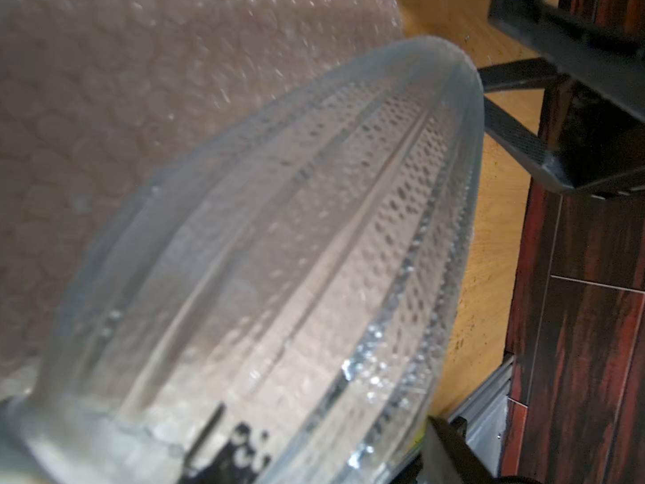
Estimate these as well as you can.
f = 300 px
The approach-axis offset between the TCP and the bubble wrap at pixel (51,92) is 4.5 cm.
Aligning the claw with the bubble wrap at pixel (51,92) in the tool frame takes 8.7 cm to the left and 9.0 cm up.
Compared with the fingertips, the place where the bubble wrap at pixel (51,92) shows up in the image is higher.
